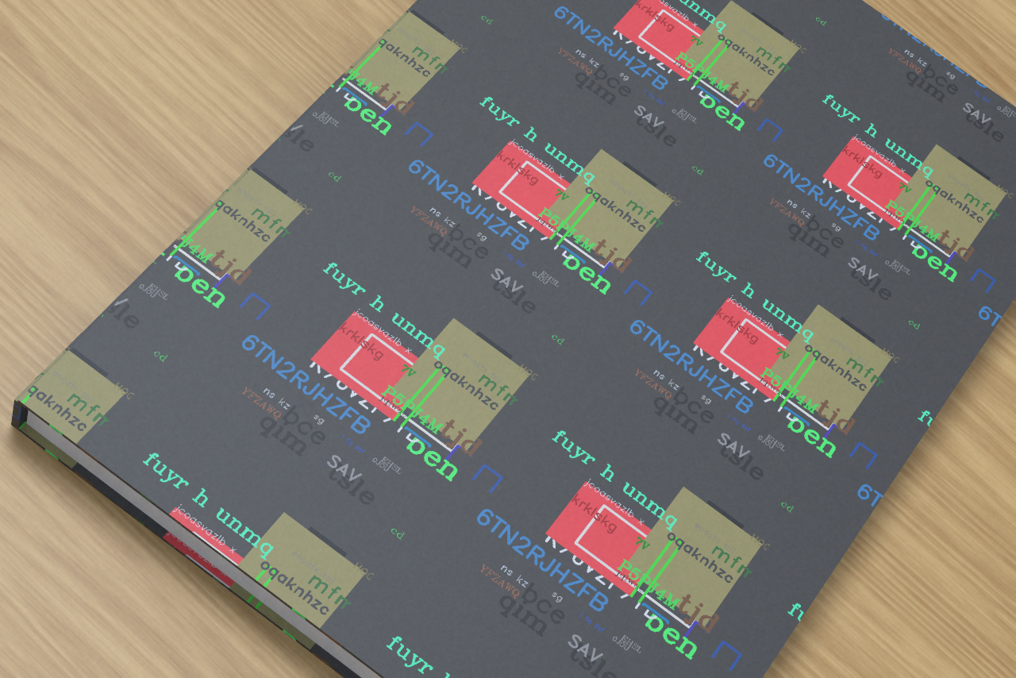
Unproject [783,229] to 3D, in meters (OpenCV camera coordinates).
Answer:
(0.067, -0.027, 0.545)

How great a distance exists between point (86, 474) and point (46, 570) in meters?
0.024

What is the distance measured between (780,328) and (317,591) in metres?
0.134

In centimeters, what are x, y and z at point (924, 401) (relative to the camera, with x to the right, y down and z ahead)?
(9.9, 1.5, 52.9)

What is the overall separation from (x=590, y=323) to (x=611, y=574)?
0.063 m

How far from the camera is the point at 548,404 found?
19.80 inches

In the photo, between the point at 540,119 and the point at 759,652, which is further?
the point at 540,119

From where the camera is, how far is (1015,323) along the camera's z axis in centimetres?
56.4

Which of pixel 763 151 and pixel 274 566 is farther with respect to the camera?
pixel 763 151

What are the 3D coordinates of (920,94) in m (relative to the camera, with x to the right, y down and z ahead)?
(0.107, -0.063, 0.578)

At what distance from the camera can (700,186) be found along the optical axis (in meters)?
0.545

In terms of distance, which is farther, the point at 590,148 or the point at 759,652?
the point at 590,148

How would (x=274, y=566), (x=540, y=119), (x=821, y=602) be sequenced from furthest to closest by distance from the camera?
(x=540, y=119)
(x=821, y=602)
(x=274, y=566)

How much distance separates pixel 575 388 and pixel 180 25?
0.136 m

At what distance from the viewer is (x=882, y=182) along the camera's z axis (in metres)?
0.560

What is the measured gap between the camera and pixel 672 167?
0.546m

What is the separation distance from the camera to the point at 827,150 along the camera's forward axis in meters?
0.561

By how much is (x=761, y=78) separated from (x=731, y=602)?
0.147m

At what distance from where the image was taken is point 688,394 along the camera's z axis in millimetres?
514

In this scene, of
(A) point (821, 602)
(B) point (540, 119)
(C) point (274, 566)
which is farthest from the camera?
(B) point (540, 119)

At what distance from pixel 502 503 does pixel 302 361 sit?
54 mm

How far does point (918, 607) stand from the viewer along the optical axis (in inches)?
20.30

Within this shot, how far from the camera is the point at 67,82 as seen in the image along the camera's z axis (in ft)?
1.736
